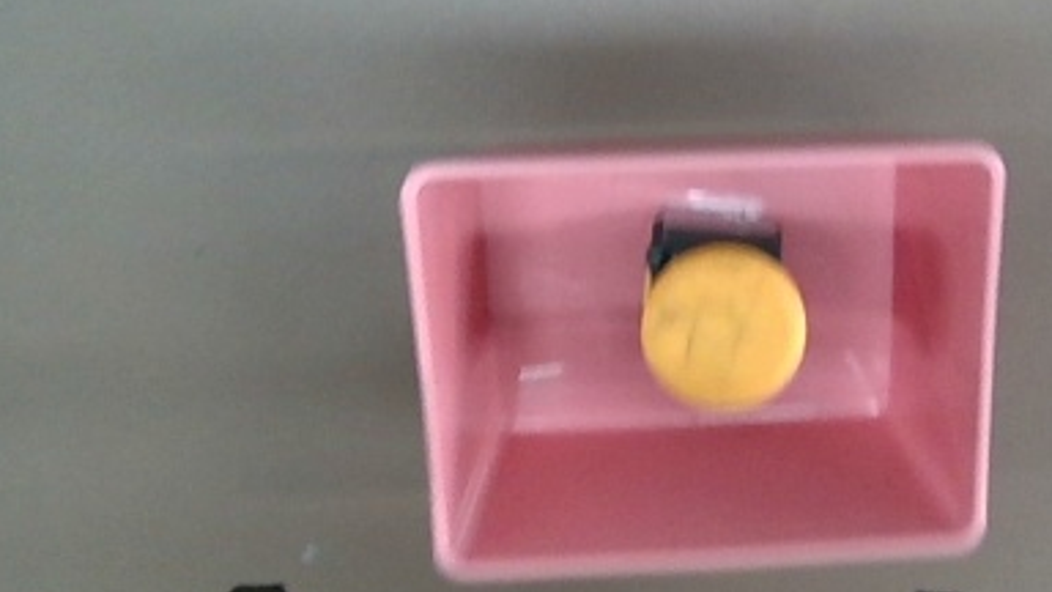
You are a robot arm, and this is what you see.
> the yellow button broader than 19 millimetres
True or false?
true
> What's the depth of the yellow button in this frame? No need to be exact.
247 millimetres
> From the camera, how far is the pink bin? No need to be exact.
319 millimetres
